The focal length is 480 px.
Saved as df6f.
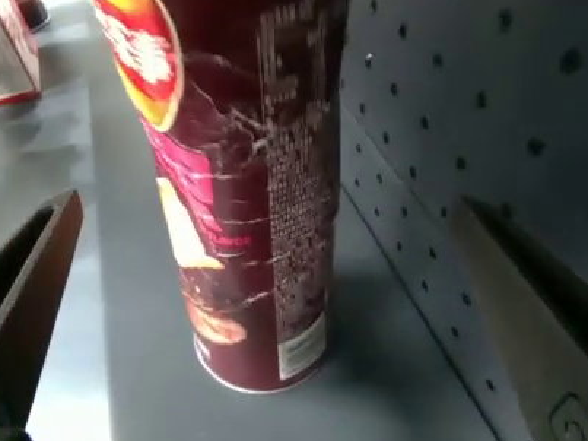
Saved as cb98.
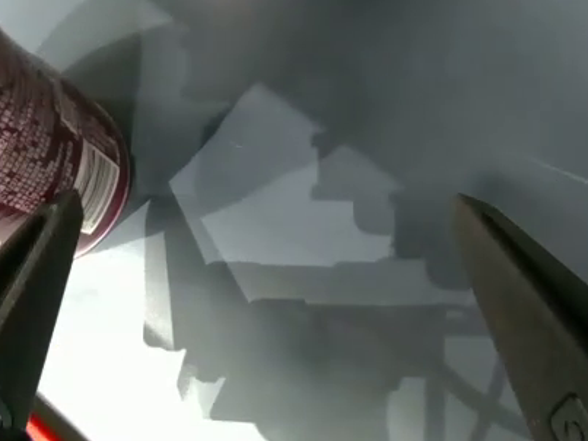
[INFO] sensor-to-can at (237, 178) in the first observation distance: 12cm
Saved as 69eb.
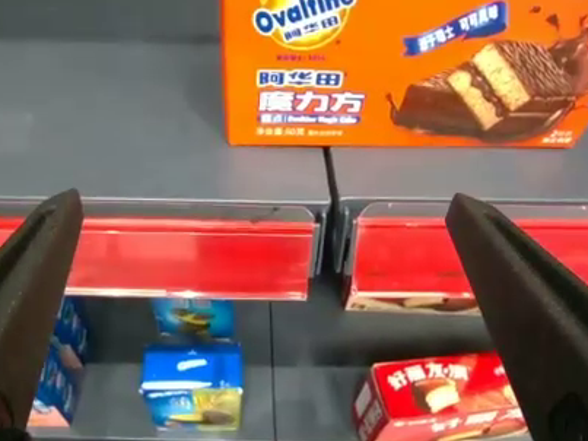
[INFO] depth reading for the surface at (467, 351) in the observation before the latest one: 18cm
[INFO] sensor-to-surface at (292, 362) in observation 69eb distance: 61cm
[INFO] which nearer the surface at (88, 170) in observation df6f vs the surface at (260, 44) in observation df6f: the surface at (260, 44) in observation df6f
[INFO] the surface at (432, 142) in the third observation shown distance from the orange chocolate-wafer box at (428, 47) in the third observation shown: 5cm
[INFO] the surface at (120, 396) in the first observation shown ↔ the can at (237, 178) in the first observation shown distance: 16cm
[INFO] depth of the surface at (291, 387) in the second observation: 17cm
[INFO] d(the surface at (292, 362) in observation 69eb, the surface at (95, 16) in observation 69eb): 45cm
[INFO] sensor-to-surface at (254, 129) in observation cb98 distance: 19cm
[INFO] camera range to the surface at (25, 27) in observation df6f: 44cm
